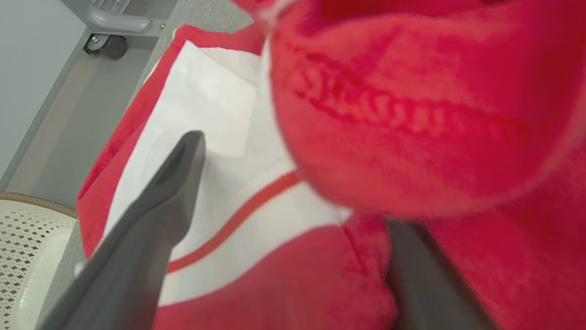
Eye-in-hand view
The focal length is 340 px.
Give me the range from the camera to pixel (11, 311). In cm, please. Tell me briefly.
In this image, the depth of pixel (11, 311) is roughly 53.0 cm.
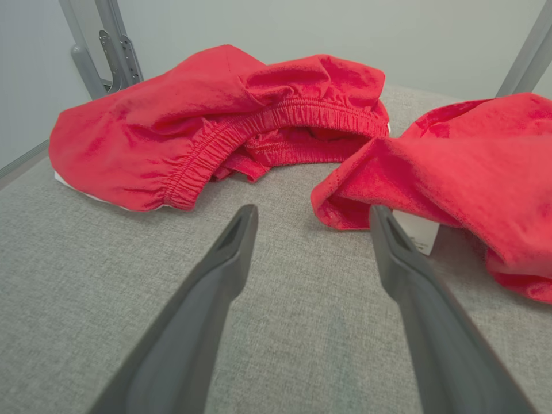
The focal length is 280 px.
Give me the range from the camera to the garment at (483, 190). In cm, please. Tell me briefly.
In this image, the depth of the garment at (483, 190) is roughly 12.6 cm.
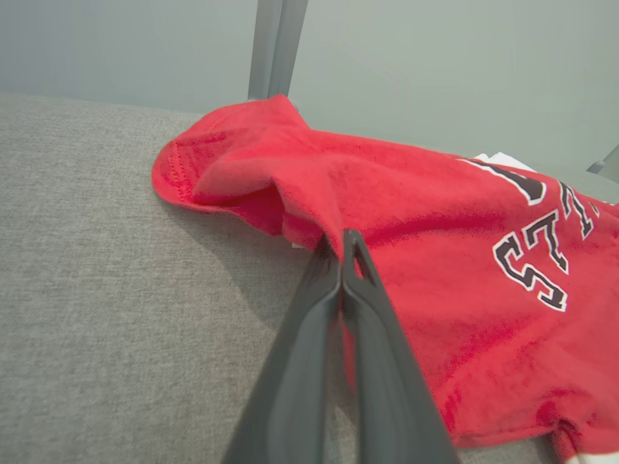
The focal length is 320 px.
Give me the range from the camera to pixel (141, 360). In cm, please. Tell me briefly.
In this image, the depth of pixel (141, 360) is roughly 11.2 cm.
